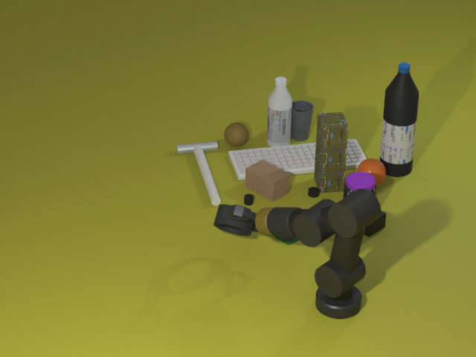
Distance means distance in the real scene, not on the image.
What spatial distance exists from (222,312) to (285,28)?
57.90 inches

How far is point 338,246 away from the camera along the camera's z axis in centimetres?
332.3

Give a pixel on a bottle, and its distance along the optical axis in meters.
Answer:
(399,123), 3.845 meters

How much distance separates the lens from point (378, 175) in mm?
3852

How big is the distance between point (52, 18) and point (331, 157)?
4.246 ft

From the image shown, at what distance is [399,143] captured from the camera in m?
3.877

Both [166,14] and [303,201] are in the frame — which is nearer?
[303,201]

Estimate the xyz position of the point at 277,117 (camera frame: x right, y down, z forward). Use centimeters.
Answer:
(10.7, -16.5, 399.5)

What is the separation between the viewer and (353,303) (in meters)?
3.404

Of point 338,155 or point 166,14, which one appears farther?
point 166,14

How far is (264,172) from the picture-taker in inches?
150.64

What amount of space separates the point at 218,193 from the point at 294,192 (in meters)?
0.205

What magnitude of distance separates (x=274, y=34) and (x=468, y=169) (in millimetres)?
929

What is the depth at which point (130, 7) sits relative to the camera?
476.5cm

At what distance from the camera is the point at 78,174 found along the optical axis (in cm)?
391.5

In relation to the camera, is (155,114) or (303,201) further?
(155,114)

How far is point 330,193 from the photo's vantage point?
3857mm

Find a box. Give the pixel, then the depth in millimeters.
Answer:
(331, 152), 3796 millimeters

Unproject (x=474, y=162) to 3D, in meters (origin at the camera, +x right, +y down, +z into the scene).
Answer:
(0.637, -0.043, 4.001)
